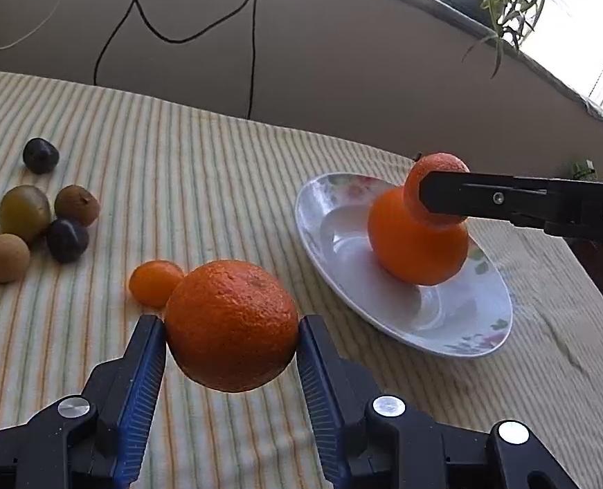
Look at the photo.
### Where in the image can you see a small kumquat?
(154, 280)

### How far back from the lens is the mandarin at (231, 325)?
Approx. 10.5 cm.

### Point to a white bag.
Not visible.

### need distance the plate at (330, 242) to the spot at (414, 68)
Approx. 44.6 cm.

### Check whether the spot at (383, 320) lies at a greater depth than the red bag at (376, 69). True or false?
No red bag in view.

